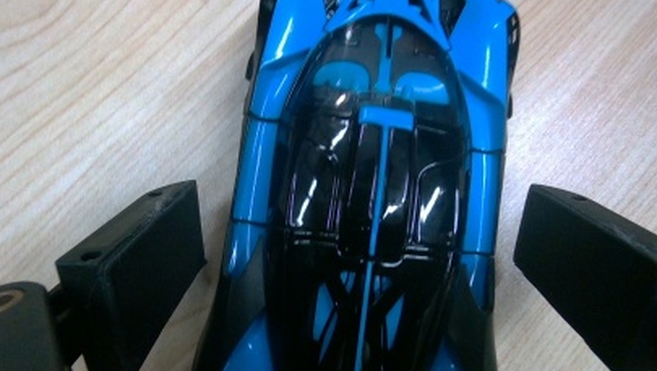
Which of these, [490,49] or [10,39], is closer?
[490,49]

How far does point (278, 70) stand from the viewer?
8.0 centimetres

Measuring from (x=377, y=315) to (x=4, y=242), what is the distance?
109 millimetres

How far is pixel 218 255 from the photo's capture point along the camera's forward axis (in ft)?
0.336

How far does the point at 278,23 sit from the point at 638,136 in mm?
117

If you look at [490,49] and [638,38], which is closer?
[490,49]

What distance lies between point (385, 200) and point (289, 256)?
2.2 centimetres

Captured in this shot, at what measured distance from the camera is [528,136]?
0.111m

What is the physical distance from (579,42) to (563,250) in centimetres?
8.1

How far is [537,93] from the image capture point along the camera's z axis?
11.4 centimetres

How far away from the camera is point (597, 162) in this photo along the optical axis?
111 millimetres

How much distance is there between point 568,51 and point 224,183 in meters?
0.120

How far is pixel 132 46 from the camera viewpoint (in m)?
0.111

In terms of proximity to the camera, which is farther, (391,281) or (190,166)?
(190,166)

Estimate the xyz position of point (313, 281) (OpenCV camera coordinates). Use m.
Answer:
(-0.003, 0.019, 0.070)

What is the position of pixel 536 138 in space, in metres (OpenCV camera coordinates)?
(0.066, -0.015, 0.111)

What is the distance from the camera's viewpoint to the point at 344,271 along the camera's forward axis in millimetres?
70

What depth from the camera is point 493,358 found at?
73mm

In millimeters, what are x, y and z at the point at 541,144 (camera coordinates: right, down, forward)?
(67, -13, 111)

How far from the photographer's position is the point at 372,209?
0.069 m
